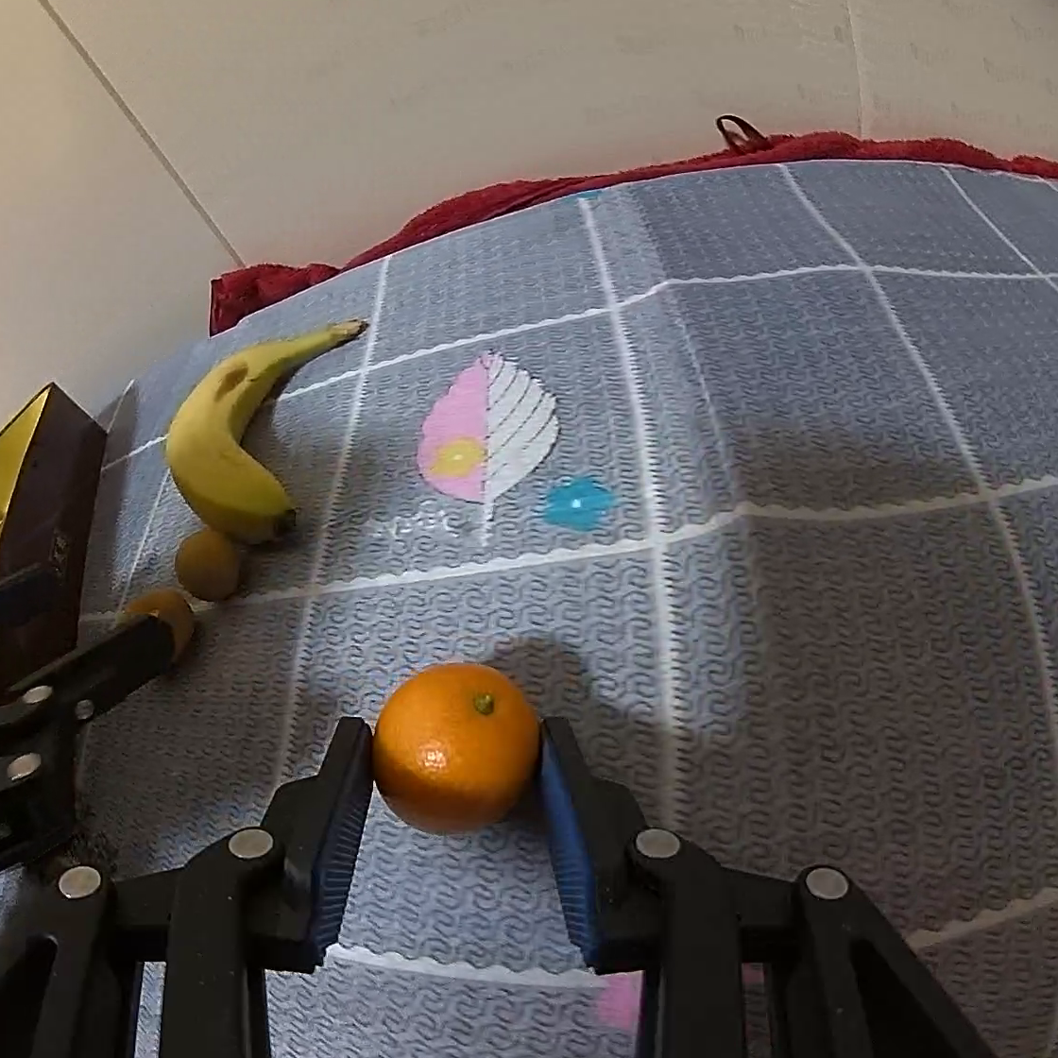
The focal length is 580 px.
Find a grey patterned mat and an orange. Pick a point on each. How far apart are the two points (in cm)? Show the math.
Grey patterned mat: pixel (793, 674), depth: about 10.5 cm
Orange: pixel (458, 747), depth: about 9.4 cm
Difference across the image: about 7.1 cm
Depth difference = 10.5 - 9.4 = 1.1 cm
Total distance = sqrt(difference across the image^2 + depth difference^2) = sqrt(7.1^2 + 1.1^2) = 7.2 cm
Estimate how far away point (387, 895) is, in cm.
11.5
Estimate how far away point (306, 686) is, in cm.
16.0
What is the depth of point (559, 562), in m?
0.14
